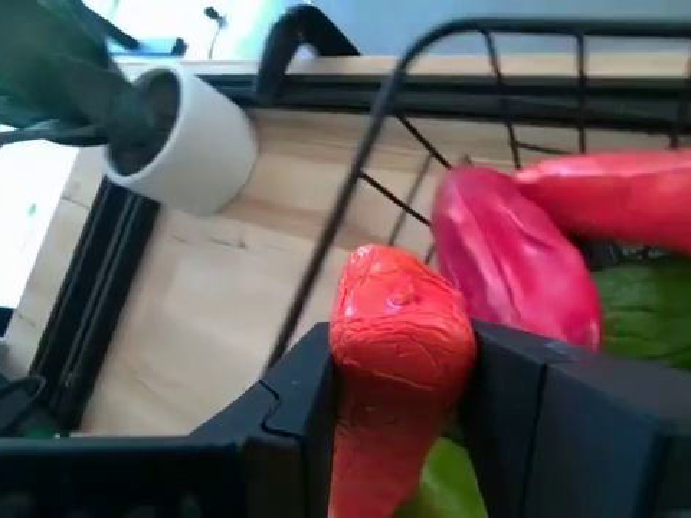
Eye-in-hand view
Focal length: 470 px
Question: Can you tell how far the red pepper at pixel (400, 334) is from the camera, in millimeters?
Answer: 83 millimeters

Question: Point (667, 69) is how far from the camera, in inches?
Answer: 9.0 inches

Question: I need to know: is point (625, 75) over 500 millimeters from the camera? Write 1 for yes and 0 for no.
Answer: 0

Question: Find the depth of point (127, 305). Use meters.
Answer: 0.418 meters

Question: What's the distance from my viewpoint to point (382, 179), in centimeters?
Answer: 31.5 centimeters

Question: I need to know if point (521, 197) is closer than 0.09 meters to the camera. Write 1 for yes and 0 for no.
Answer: 0

